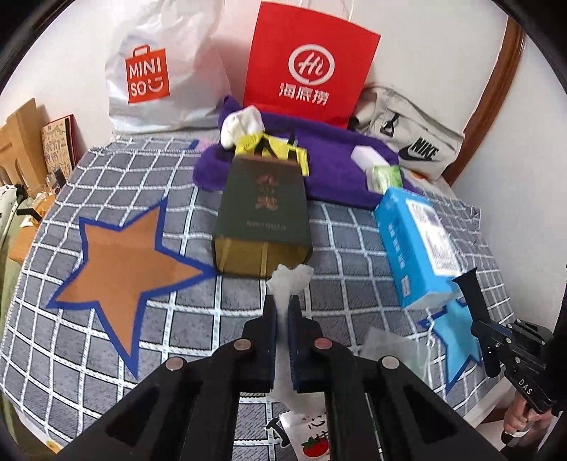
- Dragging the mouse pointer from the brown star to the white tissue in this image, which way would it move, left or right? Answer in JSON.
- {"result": "right"}
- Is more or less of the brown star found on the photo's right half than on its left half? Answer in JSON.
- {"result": "less"}
